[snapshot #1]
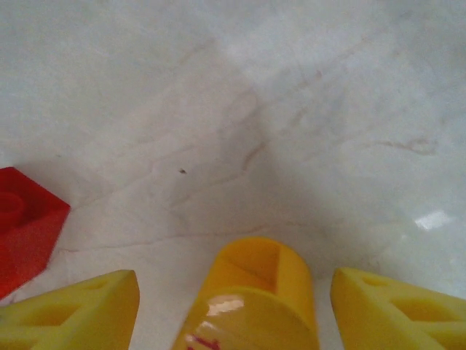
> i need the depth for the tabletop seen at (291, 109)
9.0 centimetres
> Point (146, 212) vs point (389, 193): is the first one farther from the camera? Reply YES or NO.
YES
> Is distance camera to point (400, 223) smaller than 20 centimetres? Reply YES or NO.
YES
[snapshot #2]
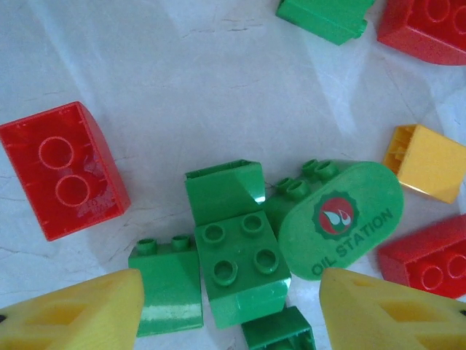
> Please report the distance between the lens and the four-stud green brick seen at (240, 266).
10.8 centimetres
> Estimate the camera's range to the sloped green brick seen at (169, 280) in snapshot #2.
13.0 centimetres
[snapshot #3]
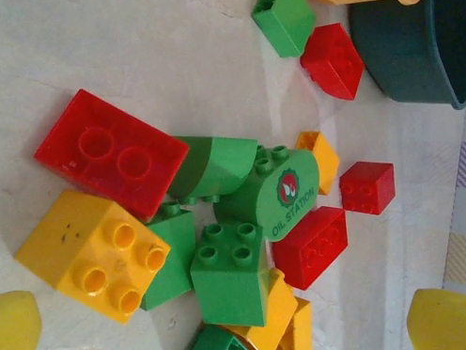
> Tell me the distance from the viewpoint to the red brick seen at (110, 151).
13.7 centimetres
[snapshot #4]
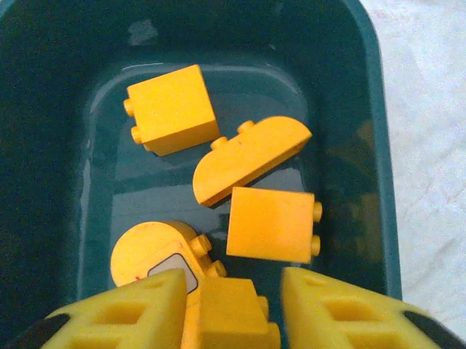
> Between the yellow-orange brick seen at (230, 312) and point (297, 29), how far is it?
12.5 centimetres
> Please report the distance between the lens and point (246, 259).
15.9 centimetres
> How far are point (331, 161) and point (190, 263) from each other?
8.5 centimetres
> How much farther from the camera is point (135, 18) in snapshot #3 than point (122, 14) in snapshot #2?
3.1 centimetres
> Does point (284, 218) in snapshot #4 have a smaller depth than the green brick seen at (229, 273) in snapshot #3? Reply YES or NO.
YES
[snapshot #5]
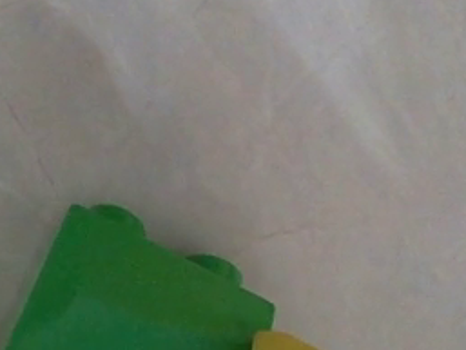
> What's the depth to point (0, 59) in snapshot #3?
12.3 centimetres
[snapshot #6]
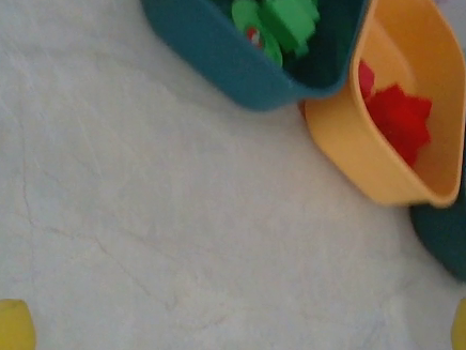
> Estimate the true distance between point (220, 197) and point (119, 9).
14.6 centimetres
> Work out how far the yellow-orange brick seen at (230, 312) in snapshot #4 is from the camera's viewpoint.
8.7 centimetres
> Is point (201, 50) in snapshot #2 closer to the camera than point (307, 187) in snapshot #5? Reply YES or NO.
NO
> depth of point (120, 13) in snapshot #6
28.3 centimetres
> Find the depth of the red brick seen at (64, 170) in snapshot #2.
11.4 centimetres
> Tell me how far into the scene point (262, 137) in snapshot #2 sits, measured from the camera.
14.7 centimetres
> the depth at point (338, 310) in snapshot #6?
33.5 centimetres
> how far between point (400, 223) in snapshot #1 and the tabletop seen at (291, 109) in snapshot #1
5.1 centimetres
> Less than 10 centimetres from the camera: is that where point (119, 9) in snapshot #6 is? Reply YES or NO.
NO
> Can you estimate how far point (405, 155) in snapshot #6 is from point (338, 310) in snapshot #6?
17.1 centimetres
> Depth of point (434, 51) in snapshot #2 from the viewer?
14.1 centimetres
